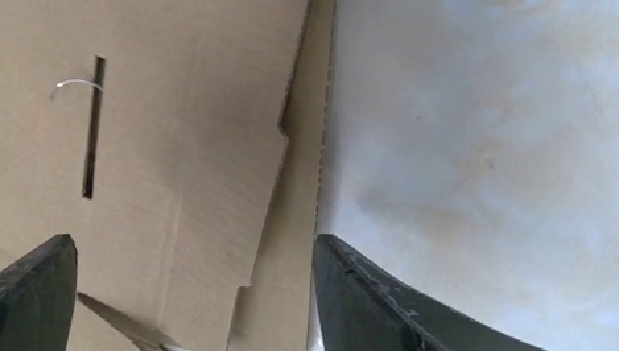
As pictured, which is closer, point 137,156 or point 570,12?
point 570,12

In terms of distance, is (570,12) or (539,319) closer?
(570,12)

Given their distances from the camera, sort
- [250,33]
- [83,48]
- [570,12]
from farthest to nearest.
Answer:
[83,48], [250,33], [570,12]

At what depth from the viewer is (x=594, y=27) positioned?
131 mm

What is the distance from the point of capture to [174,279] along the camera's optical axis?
0.619ft

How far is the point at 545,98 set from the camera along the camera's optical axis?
139 mm

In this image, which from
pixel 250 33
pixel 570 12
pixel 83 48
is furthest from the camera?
pixel 83 48

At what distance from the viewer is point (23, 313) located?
0.096 meters

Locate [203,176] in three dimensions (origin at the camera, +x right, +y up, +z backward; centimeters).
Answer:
(-3.2, 0.0, -17.1)

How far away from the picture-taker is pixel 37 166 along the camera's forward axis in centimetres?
19.8

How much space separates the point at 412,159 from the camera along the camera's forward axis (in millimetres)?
154

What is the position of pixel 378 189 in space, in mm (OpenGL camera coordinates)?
(18, -4, -160)

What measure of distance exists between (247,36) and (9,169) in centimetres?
11.7

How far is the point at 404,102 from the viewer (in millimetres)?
149

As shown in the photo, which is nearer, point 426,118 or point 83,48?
point 426,118

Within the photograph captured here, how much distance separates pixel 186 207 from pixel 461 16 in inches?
3.75

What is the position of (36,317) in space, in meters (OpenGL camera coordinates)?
(-0.053, -0.028, -0.103)

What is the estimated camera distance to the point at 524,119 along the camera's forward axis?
142 mm

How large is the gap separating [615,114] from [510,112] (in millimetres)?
21

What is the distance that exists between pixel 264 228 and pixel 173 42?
2.40 inches

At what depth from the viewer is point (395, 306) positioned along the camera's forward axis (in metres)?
0.100

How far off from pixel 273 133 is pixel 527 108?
62 millimetres

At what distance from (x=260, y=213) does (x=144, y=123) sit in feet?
0.154
